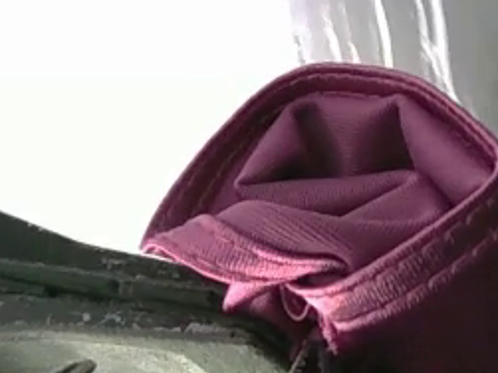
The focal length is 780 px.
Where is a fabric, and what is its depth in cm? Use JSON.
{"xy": [352, 203], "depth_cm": 11.8}
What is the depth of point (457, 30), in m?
0.128
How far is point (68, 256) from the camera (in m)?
0.141
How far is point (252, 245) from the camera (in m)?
0.114
